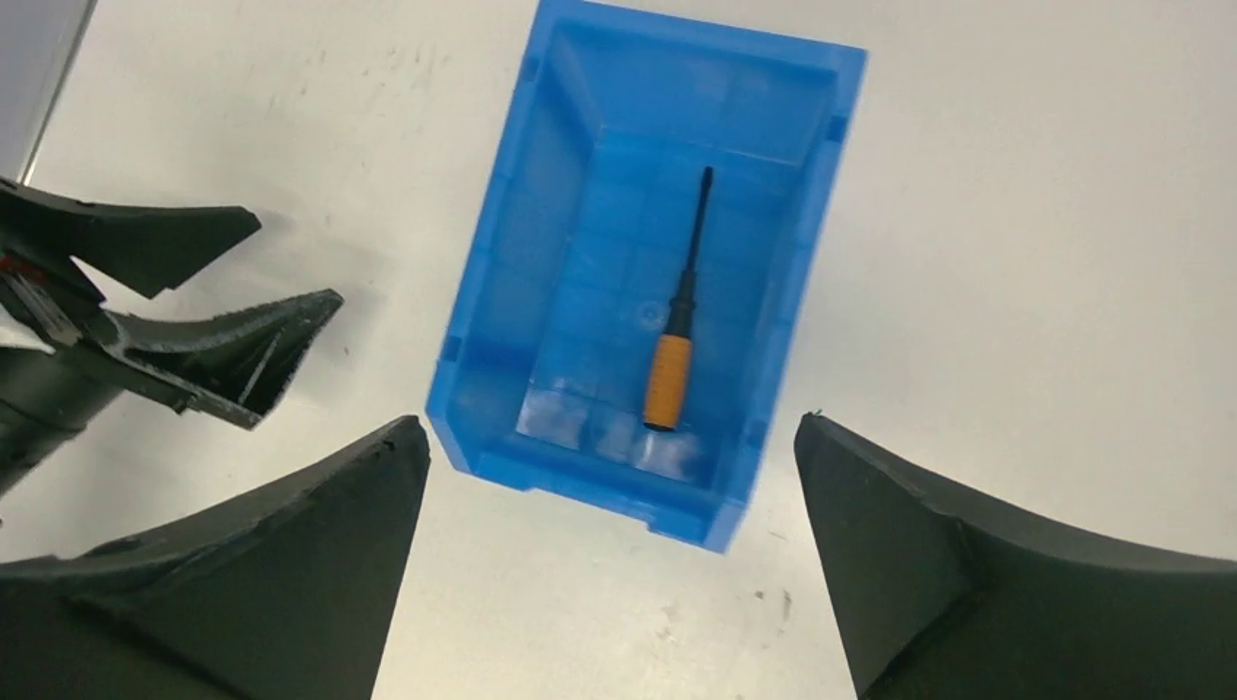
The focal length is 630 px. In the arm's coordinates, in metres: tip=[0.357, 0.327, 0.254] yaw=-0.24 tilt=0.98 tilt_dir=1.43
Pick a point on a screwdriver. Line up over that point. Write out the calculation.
Screwdriver: pixel (671, 360)
Spot straight below the gripper: (674, 422)
Gap right in the image ≈ -0.001 m
Gap up in the image ≈ 0.036 m
Image right, in the arm's axes = (cos(yaw), sin(yaw)) = (cos(-0.24), sin(-0.24)) = (0.971, -0.238)
Image up, in the arm's axes = (-sin(yaw), cos(yaw)) = (0.238, 0.971)
Move = gap right × image right + gap up × image up = -0.001 × (0.971, -0.238) + 0.036 × (0.238, 0.971) = (0.008, 0.035) m
Goal = tip + move = (0.357, 0.327) + (0.008, 0.035) = (0.365, 0.362) m
Distance to move = √(0.008² + 0.035²) = 0.036 m
Lined up already (within 0.02 m)? 0.036 ≥ 0.02, so no
